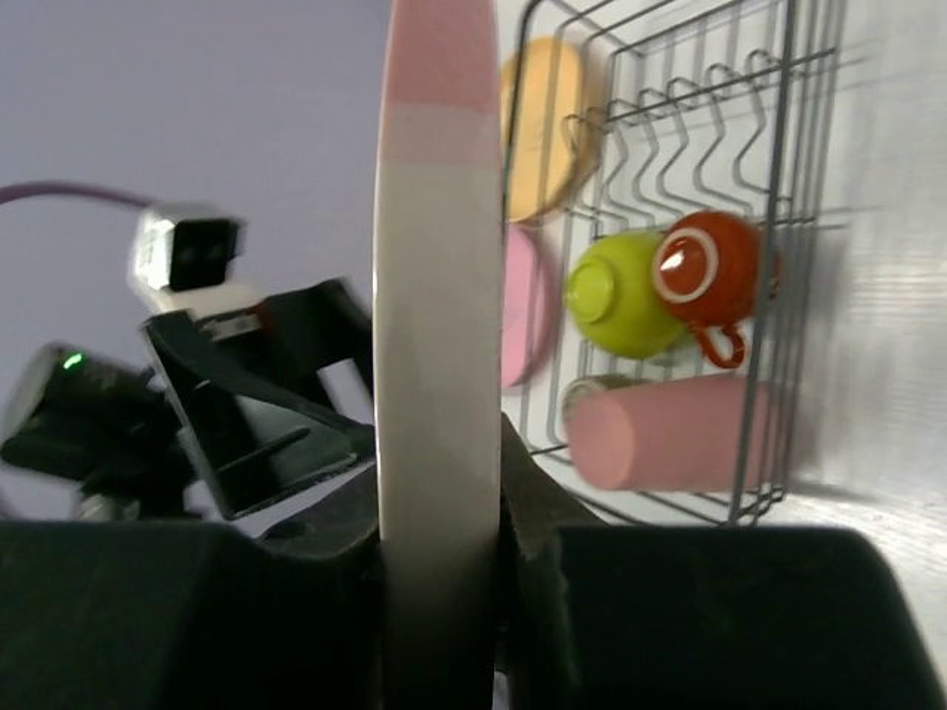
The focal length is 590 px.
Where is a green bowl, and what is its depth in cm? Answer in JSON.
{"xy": [613, 303], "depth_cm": 45.7}
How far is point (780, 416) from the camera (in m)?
0.40
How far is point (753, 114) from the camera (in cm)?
44.3
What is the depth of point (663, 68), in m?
0.52
